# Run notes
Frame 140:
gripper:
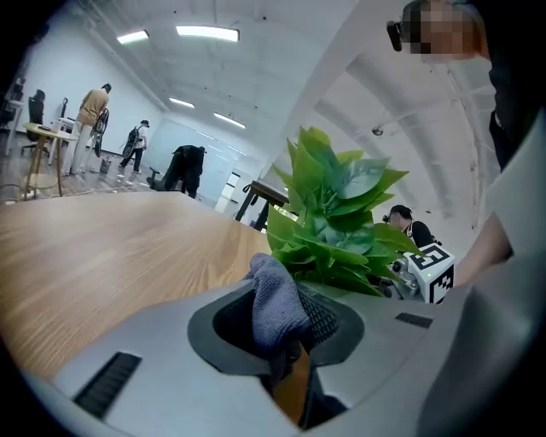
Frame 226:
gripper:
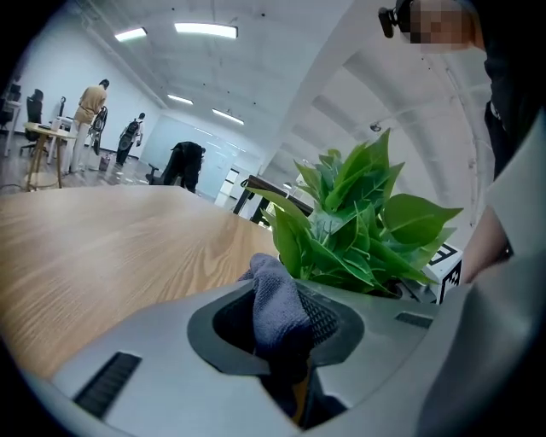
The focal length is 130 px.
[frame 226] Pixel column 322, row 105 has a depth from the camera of 8ft.
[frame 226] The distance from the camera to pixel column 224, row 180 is 16ft.
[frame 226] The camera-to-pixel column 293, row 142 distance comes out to 15ft.
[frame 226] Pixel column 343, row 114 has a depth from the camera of 8ft.
